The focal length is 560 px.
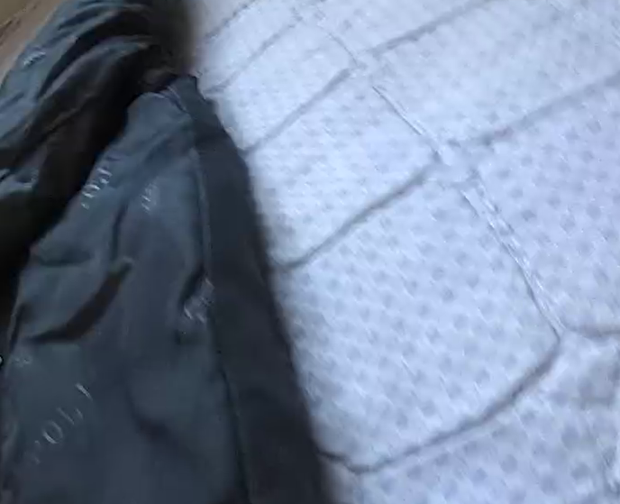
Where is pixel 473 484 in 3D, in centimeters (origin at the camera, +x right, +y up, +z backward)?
(3.9, -5.2, -11.8)

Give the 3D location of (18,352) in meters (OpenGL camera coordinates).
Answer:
(-0.136, -0.041, -0.233)

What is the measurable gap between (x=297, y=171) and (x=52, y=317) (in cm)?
11.9

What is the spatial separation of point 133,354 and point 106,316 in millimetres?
30

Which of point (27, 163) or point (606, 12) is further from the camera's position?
point (27, 163)

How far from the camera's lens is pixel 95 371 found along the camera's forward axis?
0.17m

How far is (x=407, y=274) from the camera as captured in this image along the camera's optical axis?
0.16 meters

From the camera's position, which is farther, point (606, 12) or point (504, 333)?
point (606, 12)

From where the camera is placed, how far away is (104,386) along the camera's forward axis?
16.7 cm

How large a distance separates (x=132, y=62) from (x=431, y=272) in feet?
0.69

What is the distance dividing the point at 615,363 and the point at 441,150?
8.7 centimetres

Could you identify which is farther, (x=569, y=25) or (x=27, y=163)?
(x=27, y=163)

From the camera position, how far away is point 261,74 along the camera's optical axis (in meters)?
0.26

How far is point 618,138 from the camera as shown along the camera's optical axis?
0.14 meters

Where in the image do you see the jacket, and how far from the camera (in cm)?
[120,382], 16.2 cm

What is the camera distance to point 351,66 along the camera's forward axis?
0.724 feet

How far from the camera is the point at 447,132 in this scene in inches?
6.89

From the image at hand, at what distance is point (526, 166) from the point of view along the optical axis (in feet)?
0.50
